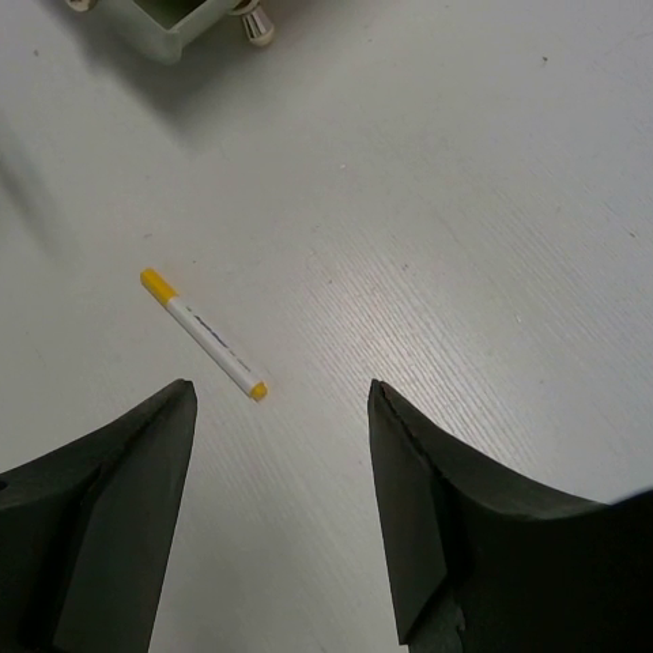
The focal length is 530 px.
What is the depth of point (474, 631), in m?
0.069
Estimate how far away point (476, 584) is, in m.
0.062
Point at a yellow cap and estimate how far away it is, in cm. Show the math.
Location: (162, 291)
Endpoints: (142, 272), (169, 299)
Size in pixels = √((169 - 142)² + (299 - 272)²) = 38 px
True size ≈ 2.8 cm
Distance = focal length · true size / size in pixels = 530 · 2.8 / 38 = 39.1 cm
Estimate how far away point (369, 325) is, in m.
0.363
